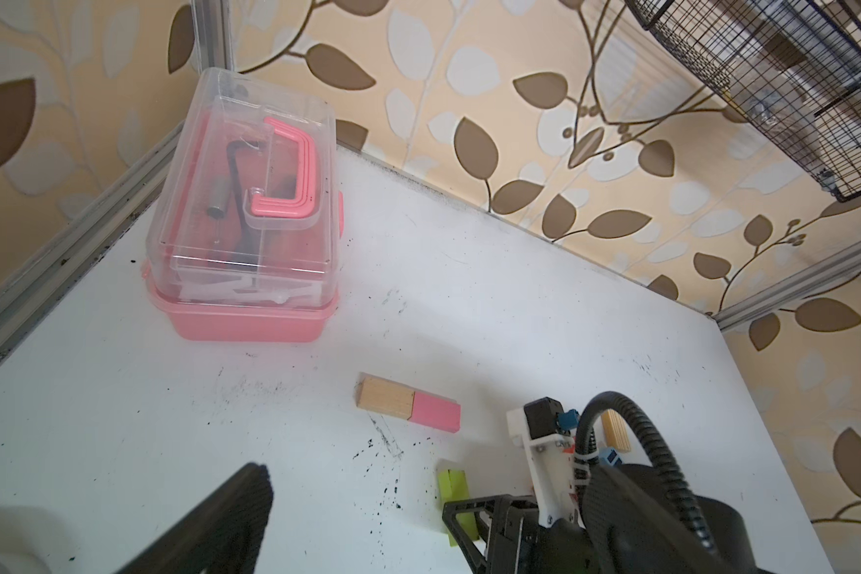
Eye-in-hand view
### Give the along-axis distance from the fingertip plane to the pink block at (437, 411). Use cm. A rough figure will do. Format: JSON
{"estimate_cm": 22}

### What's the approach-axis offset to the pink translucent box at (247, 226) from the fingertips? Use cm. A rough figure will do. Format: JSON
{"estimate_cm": 22}

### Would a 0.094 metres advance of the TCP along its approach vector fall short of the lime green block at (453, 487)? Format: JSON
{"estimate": true}

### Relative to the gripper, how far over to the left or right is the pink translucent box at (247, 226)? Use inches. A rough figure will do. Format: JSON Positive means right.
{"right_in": -6}

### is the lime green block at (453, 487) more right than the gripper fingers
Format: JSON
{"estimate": true}

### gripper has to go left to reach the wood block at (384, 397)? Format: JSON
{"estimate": true}

